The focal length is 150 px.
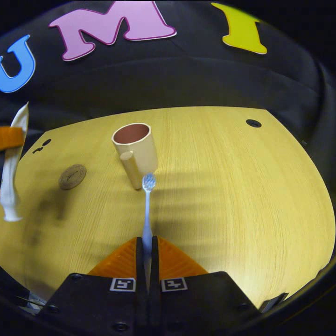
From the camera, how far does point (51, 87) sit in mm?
353

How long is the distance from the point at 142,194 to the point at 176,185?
70 mm

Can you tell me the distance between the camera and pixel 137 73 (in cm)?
38.4

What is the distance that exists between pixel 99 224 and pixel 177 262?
0.688ft

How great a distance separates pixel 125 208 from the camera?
0.869 feet

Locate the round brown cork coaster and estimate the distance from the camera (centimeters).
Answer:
(72,176), 33.9 centimeters

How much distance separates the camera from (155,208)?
0.851ft

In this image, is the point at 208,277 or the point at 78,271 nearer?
the point at 208,277

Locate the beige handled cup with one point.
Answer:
[134,149]

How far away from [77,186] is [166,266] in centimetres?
32.0

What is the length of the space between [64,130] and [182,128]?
54.1cm

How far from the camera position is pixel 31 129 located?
21.34 inches

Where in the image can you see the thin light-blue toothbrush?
(147, 205)

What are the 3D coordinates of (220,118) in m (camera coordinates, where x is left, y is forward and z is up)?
(-0.180, 0.455, 0.184)

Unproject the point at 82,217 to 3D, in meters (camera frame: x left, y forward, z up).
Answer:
(0.170, 0.253, -0.117)

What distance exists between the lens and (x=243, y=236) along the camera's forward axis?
20.3 cm

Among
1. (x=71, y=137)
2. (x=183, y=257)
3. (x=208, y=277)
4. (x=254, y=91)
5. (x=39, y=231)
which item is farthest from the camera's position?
(x=71, y=137)

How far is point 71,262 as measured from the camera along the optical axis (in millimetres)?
180

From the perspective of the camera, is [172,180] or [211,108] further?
[211,108]

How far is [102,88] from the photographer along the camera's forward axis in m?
0.42
